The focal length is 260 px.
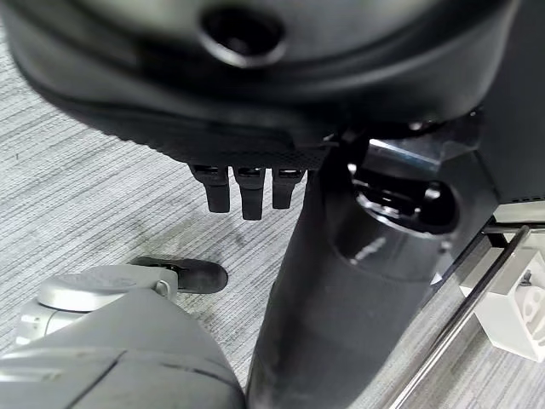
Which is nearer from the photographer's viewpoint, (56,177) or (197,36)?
(197,36)

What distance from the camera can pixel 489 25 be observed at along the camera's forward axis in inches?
1.67

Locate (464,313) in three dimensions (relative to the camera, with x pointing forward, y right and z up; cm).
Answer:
(60.1, 42.0, -23.1)

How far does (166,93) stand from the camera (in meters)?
0.051

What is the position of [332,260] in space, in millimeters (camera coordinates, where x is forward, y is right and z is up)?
(62, 11, -11)

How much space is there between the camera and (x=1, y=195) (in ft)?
1.521

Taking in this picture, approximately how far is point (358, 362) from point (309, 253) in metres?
0.034

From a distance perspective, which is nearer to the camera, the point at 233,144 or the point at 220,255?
the point at 233,144

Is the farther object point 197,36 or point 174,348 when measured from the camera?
point 174,348

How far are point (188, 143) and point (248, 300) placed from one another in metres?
0.589

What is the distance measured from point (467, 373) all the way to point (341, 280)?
109.3 centimetres

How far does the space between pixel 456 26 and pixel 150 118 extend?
0.061 m

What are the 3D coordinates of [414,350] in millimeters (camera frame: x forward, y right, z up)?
(757, 381, -401)

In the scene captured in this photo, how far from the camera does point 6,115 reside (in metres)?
0.469

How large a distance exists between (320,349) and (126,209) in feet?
1.881

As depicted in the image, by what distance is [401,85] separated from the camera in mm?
50

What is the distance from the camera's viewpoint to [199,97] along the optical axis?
0.172 ft

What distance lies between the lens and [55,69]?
4.9cm

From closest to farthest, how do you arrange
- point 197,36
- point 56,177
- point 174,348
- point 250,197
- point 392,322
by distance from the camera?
point 197,36 → point 392,322 → point 174,348 → point 250,197 → point 56,177

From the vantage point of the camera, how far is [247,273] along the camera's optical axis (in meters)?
0.612

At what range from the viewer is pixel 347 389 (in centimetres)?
7.6

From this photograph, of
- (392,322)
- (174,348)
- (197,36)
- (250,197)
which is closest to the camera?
(197,36)

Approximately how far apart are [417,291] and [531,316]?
0.991m
